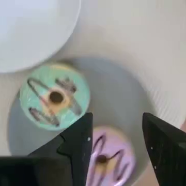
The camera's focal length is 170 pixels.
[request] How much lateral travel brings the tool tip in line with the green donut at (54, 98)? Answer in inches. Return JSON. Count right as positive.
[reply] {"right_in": -2.8}
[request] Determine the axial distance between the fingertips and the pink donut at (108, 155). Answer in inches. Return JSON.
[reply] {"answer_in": 2.9}
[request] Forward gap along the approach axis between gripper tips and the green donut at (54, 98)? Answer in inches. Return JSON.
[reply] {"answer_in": 3.5}
